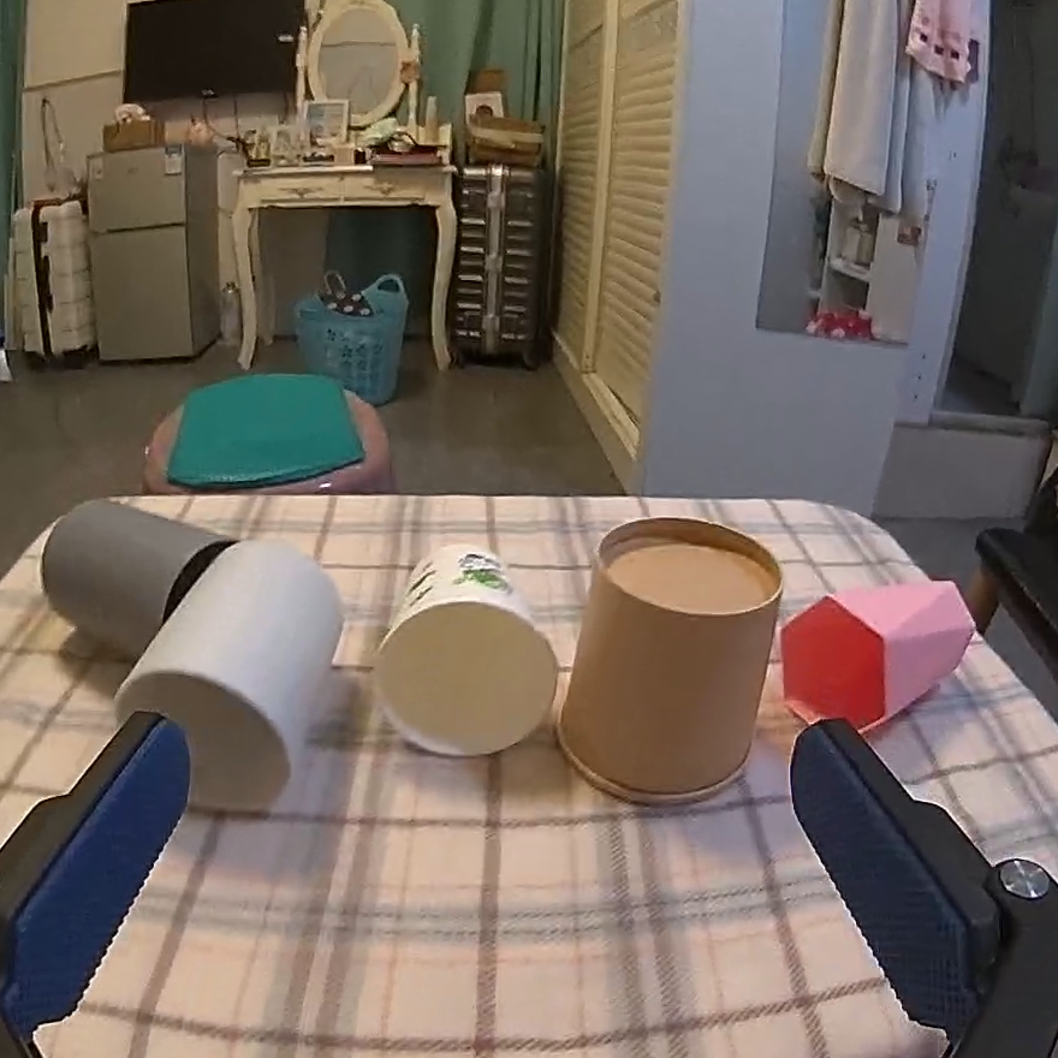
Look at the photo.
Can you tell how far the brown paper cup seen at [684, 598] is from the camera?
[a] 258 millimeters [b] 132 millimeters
[a] 258 millimeters
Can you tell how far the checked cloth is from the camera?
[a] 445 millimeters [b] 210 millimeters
[b] 210 millimeters
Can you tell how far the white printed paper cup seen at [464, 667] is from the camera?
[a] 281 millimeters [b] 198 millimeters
[a] 281 millimeters
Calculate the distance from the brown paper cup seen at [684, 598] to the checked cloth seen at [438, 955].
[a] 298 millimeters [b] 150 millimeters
[b] 150 millimeters
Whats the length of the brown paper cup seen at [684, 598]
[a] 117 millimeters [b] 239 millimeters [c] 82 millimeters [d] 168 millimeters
[a] 117 millimeters
